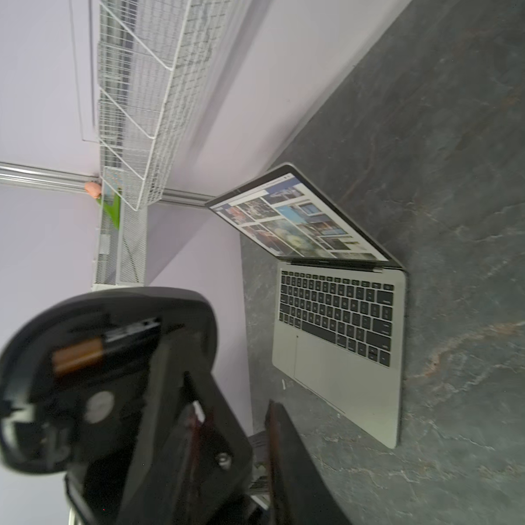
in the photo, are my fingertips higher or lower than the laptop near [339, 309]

lower

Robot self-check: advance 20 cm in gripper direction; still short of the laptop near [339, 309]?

yes

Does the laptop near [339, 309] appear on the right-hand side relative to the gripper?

yes

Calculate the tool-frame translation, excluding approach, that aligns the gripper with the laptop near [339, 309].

right by 17.4 cm, down by 19.6 cm

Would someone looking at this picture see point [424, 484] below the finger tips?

yes

